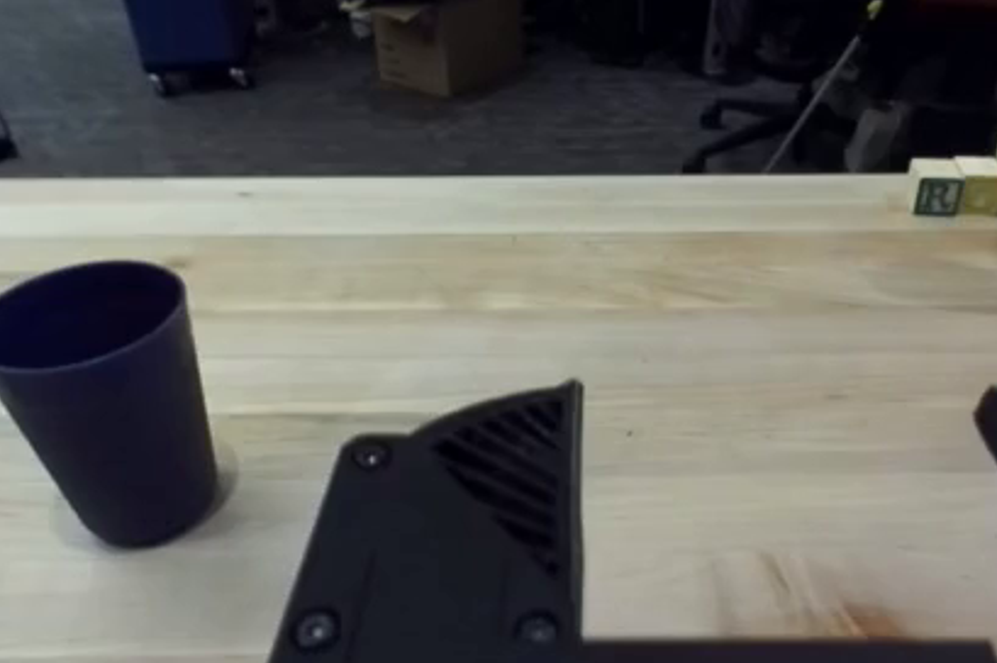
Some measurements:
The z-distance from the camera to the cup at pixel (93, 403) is 0.316 m.
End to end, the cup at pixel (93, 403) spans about 0.119 m.
